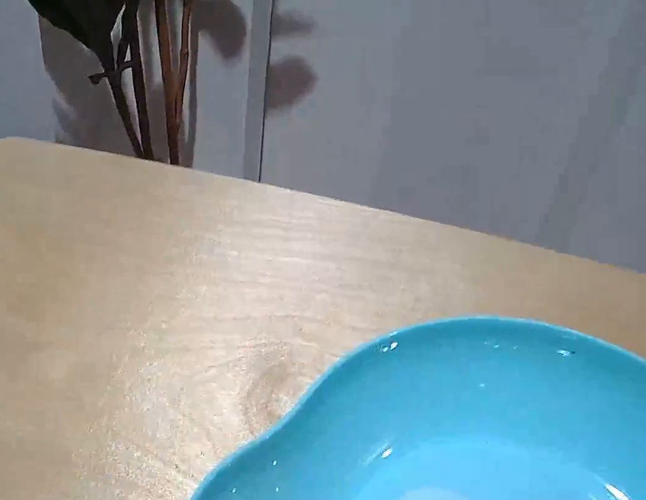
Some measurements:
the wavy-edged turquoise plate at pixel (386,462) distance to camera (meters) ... 0.24
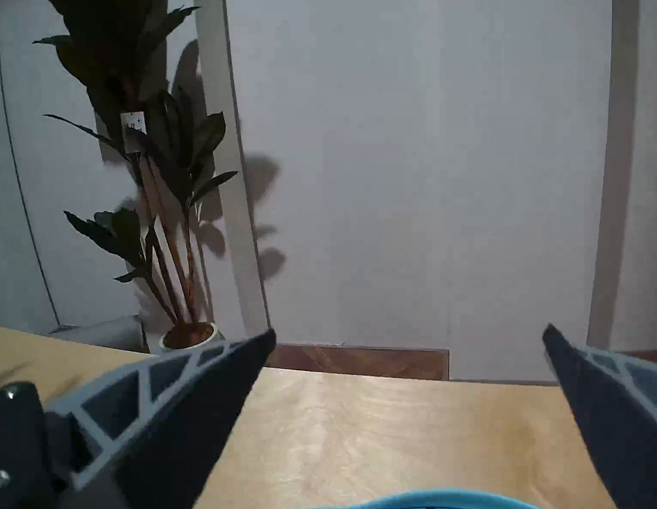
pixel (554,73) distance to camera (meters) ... 1.07
